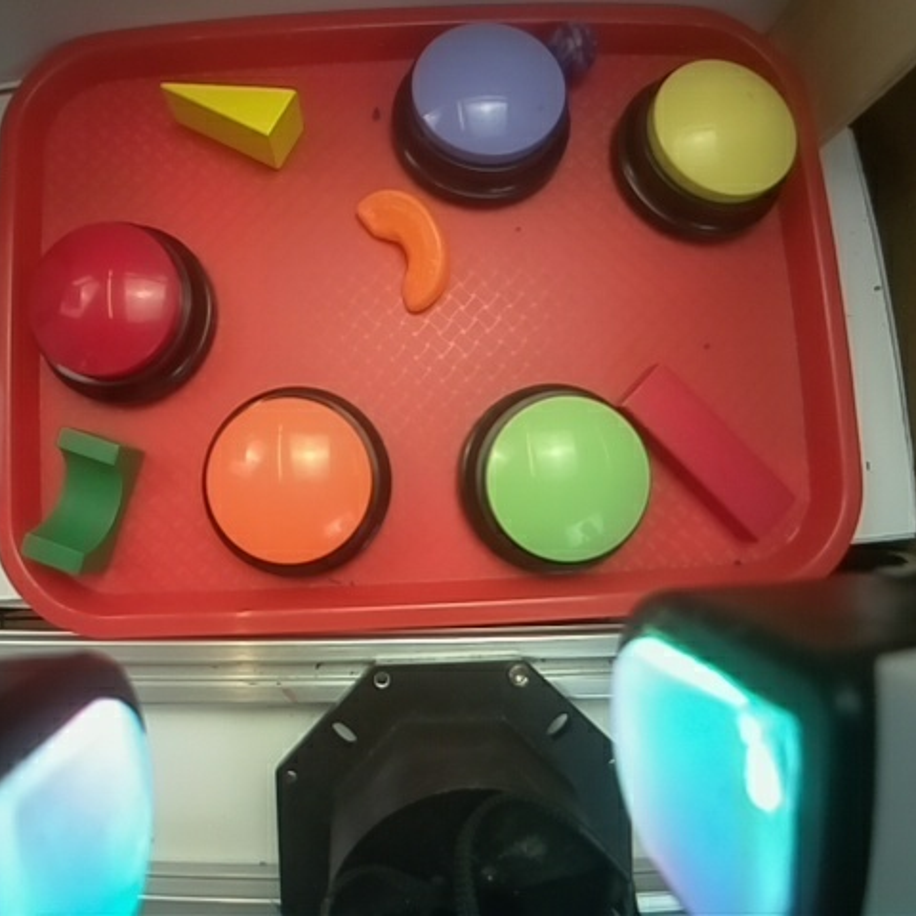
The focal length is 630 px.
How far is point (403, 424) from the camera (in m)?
0.300
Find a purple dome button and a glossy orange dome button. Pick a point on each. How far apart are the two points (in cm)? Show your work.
Purple dome button: pixel (483, 100), depth ≈ 27.9 cm
Glossy orange dome button: pixel (294, 478), depth ≈ 26.5 cm
Gap in the image plane ≈ 19.0 cm
Depth gap = 27.9 - 26.5 = 1.4 cm
Total distance = √(gap in the image plane² + depth gap²) = √(19.0² + 1.4²) = 19.1 cm
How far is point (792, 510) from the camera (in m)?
0.298
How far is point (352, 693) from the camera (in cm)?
27.1
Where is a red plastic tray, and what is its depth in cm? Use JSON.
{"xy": [800, 287], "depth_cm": 30.4}
